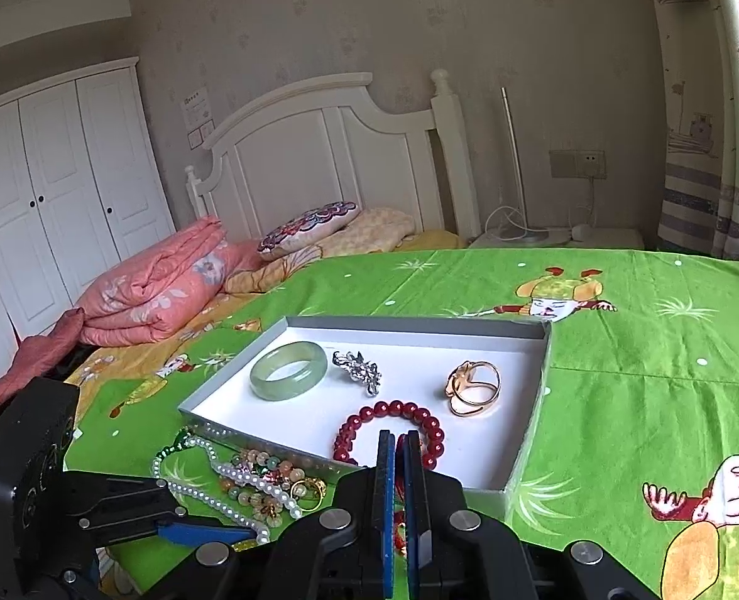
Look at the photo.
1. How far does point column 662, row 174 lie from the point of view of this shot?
862 millimeters
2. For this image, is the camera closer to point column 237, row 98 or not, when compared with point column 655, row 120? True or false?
false
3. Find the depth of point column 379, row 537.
71 millimeters
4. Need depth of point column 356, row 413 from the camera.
293 millimeters
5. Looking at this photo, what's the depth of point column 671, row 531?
126 millimeters
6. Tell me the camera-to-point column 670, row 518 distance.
133 millimeters
